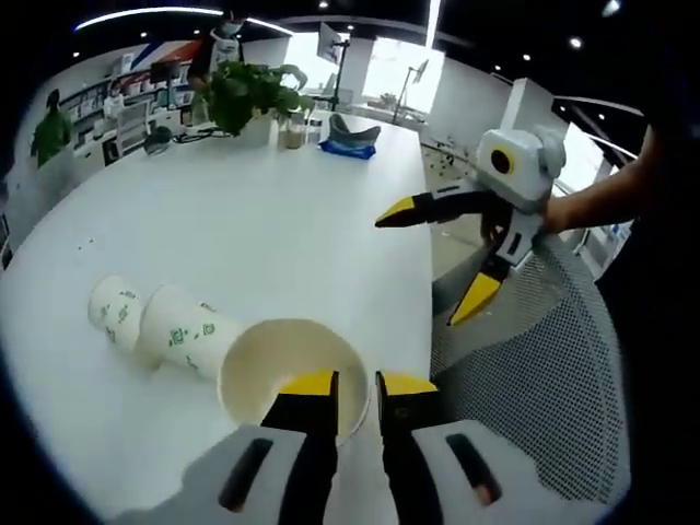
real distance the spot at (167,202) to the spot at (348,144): 0.533 meters
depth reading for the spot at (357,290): 0.285 meters
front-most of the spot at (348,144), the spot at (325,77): the spot at (348,144)
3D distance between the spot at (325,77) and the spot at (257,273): 5.217 meters
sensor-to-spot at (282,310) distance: 0.243 meters
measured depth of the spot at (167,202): 0.347 meters
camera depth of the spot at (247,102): 0.493 meters
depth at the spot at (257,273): 0.272 meters
